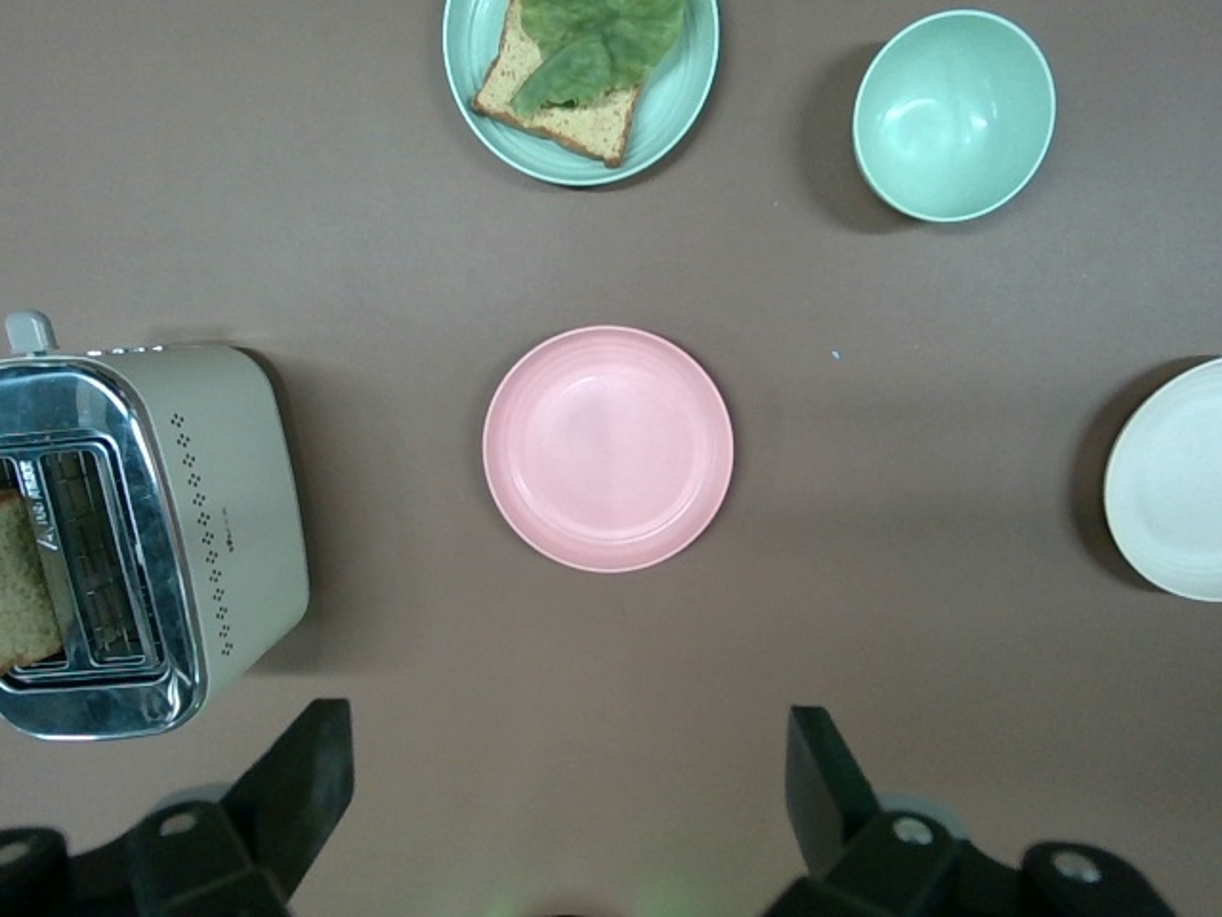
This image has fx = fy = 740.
The pink plate — how wide is it in reality?
(A) 7.9 inches
(B) 5.3 inches
Answer:
(A)
Camera distance of the pink plate?
(A) 16.4 inches
(B) 23.8 inches
(C) 11.3 inches
(D) 7.7 inches
Answer:
(B)
